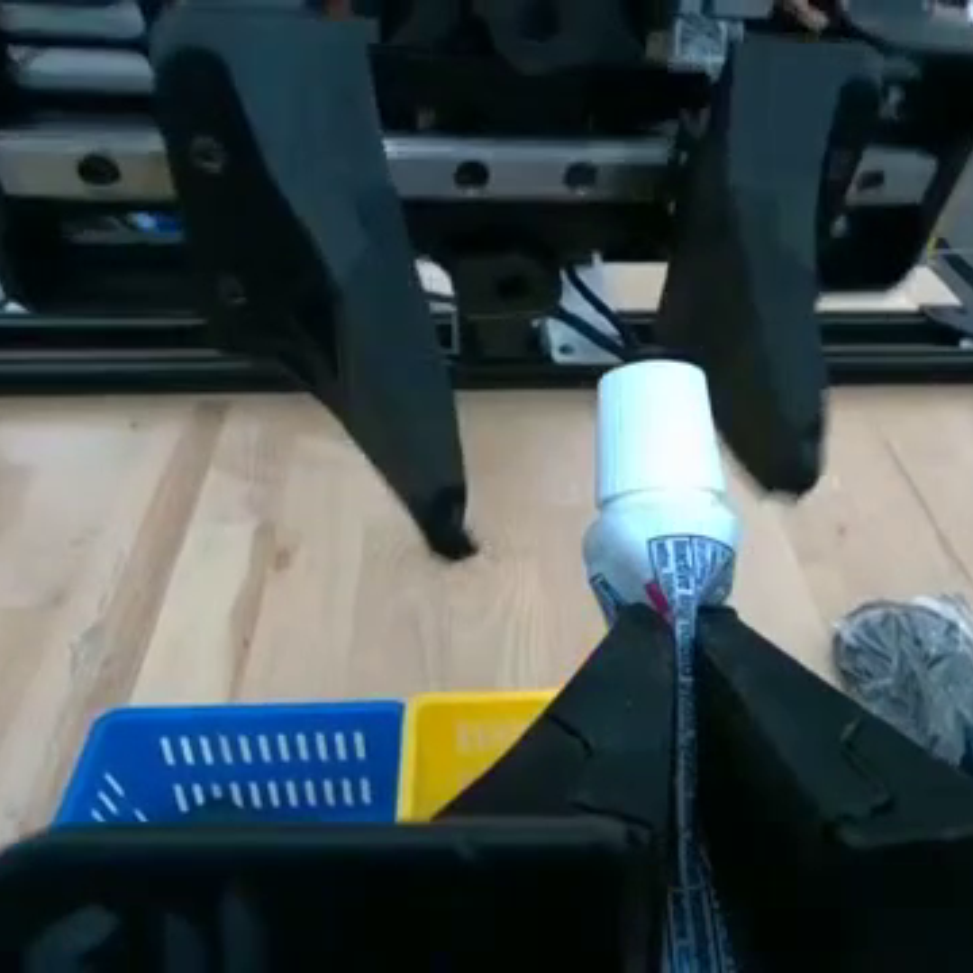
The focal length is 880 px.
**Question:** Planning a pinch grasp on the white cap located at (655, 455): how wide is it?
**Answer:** I'd put it at 1.4 cm.

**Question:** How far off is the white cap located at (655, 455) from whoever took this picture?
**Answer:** Maybe 10.8 cm.

